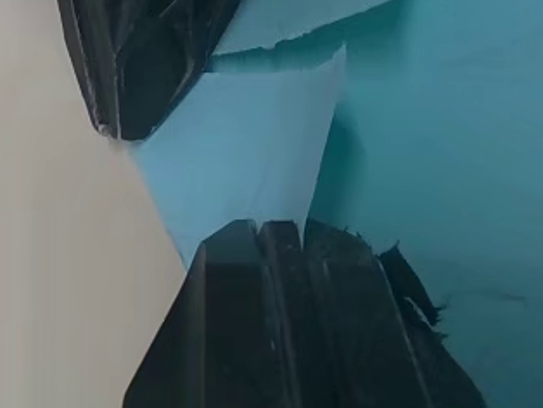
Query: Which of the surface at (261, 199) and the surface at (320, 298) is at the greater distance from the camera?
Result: the surface at (261, 199)
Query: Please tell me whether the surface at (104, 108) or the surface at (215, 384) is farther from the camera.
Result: the surface at (104, 108)
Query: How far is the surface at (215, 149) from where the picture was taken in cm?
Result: 10.7 centimetres
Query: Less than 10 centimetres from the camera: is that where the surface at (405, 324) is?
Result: yep
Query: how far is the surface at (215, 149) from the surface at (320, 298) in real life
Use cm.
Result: 4.5 centimetres
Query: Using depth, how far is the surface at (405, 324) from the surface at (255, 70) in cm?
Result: 6.3 centimetres
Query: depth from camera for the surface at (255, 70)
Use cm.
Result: 11.8 centimetres
